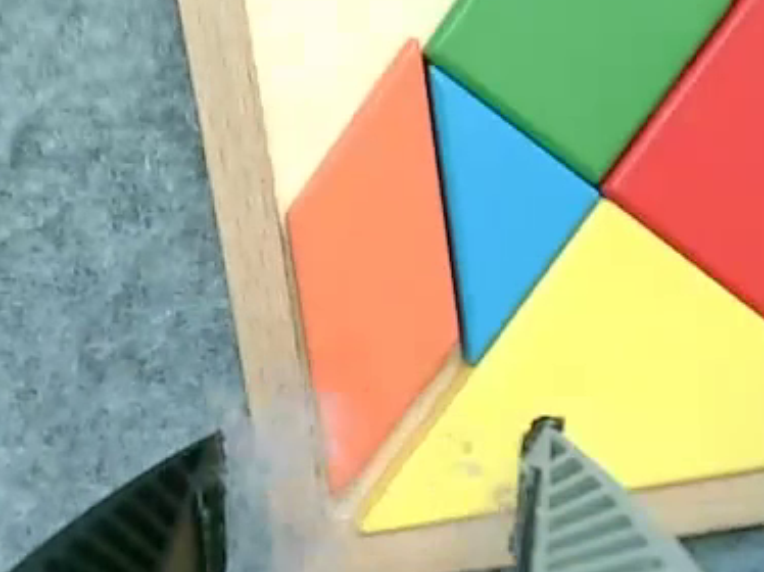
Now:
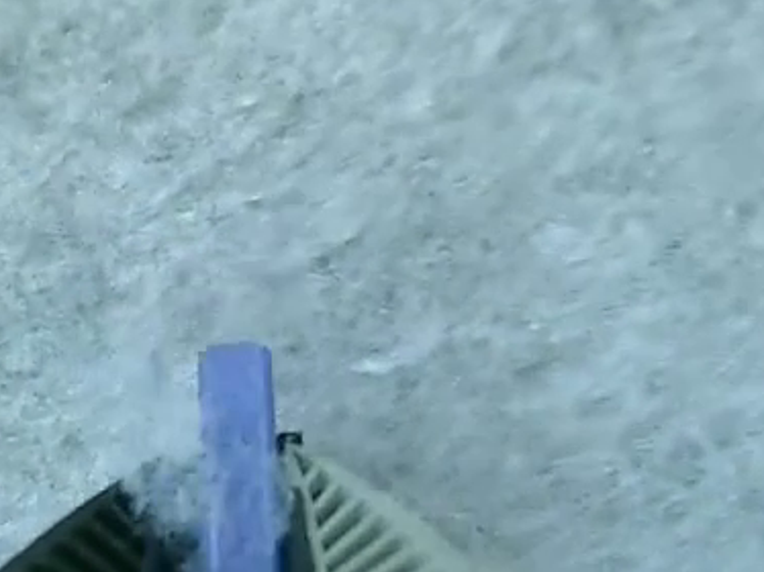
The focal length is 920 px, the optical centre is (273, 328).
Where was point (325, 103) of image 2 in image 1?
out of view
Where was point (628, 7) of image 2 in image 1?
out of view
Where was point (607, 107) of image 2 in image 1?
out of view
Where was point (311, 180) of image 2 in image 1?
out of view
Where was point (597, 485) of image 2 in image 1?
out of view
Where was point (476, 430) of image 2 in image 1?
out of view
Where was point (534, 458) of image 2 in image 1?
out of view
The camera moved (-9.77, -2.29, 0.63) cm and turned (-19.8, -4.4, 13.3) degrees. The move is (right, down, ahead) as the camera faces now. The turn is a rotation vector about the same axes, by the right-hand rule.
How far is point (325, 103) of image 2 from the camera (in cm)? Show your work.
Same point in image 1: out of view, so can't triangulate
Depth by eye ≈ 13.9 cm
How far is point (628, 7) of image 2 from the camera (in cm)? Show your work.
Same point in image 1: out of view, so can't triangulate
Depth by eye ≈ 13.3 cm
